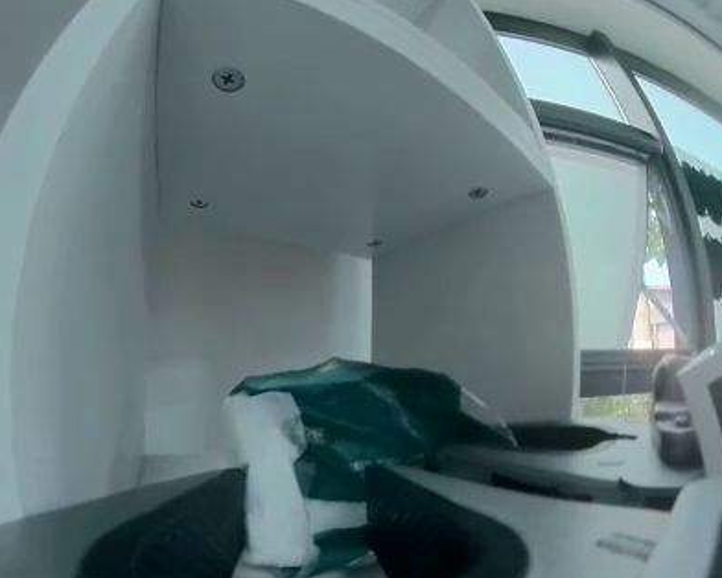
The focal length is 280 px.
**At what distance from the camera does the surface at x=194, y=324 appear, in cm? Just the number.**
23

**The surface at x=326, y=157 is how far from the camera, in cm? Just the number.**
17

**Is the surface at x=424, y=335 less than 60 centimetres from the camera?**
Yep

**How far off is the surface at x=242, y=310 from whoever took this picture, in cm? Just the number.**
26

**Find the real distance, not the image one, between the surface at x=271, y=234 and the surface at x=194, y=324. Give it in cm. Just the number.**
12

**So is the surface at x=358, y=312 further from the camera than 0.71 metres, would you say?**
Nope

